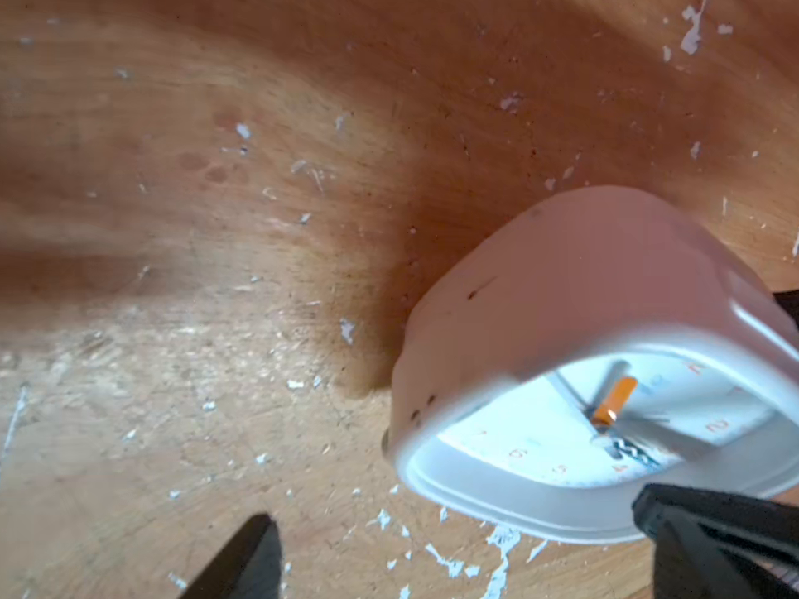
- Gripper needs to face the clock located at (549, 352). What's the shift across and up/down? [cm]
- Right by 1.7 cm, then up by 1.3 cm.
